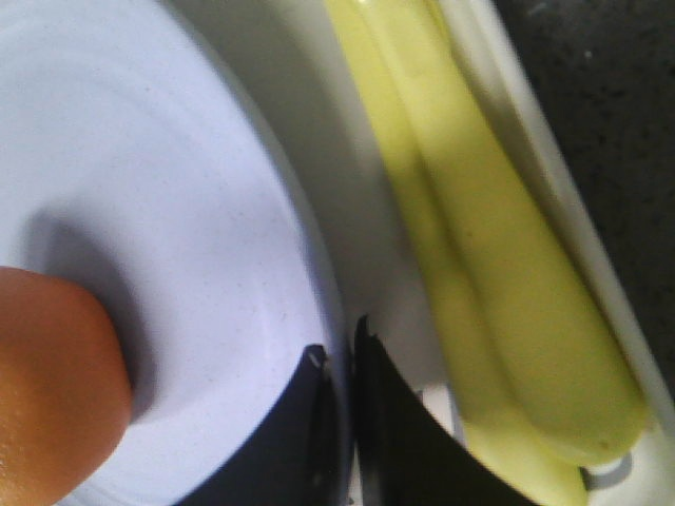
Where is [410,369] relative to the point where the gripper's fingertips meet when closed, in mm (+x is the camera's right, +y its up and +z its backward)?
(16, -1, -15)

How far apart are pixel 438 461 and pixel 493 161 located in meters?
0.06

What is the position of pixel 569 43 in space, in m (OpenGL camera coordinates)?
(0.045, 0.038, -0.101)

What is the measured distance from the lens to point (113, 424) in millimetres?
157

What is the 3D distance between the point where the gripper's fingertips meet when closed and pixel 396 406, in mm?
33

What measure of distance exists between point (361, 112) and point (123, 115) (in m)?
0.07

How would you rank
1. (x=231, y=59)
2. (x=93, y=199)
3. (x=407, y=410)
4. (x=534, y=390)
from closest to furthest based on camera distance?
(x=407, y=410) < (x=534, y=390) < (x=231, y=59) < (x=93, y=199)

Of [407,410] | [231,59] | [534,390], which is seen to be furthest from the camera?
[231,59]

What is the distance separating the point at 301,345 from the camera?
130mm

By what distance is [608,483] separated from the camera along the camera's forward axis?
111 mm

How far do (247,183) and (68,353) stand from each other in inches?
2.82

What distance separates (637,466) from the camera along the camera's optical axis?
0.10 meters

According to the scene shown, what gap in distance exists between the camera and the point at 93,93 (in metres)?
0.15

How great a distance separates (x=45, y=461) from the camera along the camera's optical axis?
0.14 metres

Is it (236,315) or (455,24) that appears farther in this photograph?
(236,315)

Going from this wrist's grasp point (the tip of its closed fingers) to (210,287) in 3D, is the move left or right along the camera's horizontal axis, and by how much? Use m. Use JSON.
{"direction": "left", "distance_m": 0.037}

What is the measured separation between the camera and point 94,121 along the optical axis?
0.494ft

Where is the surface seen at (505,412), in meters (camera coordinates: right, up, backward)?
(0.037, -0.037, -0.113)

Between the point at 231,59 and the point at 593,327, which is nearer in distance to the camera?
the point at 593,327

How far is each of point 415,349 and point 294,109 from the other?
67 mm

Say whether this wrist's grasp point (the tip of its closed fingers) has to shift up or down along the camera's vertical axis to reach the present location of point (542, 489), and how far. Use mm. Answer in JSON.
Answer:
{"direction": "down", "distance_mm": 22}

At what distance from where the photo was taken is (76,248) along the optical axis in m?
0.17

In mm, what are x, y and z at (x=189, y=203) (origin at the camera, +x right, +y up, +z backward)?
(-39, 10, -140)

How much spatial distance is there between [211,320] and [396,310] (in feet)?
0.17

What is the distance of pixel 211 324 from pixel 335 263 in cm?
4.1

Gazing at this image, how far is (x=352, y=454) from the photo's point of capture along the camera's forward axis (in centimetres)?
10.1

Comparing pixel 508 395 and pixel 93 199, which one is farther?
pixel 93 199
